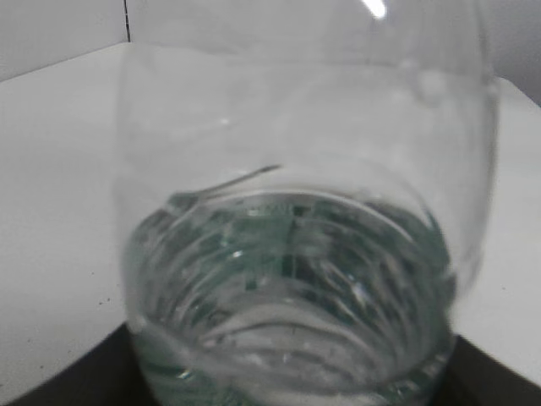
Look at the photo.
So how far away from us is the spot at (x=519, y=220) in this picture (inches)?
10.8
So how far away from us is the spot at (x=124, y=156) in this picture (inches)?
12.3
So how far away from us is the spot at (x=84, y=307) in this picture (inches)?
7.4
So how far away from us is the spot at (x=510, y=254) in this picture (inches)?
9.6
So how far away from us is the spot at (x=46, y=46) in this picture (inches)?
20.2
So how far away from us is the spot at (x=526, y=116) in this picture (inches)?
17.9
